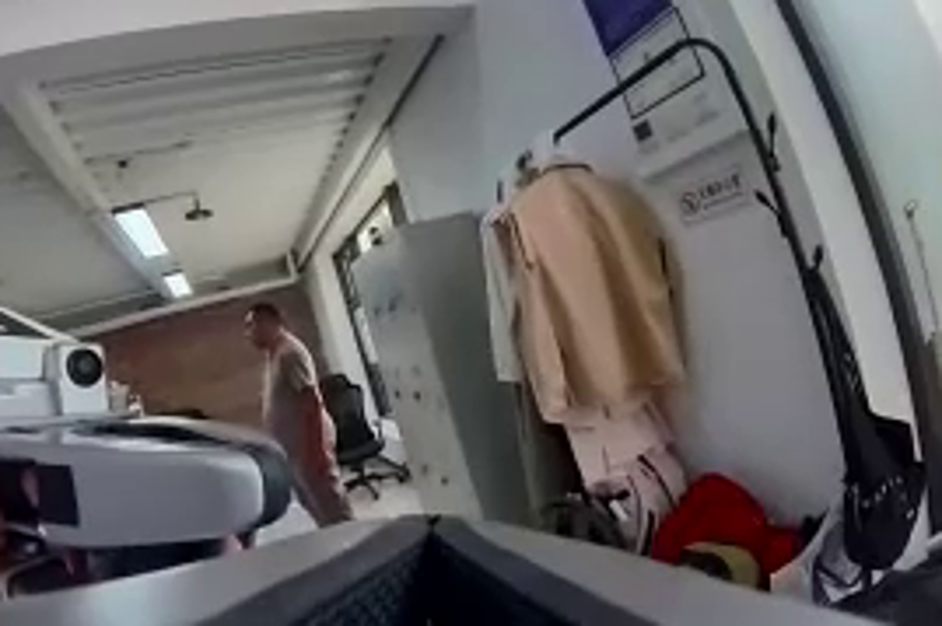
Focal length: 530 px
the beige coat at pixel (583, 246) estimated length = 0.8 metres
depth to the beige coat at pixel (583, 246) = 1.6 metres
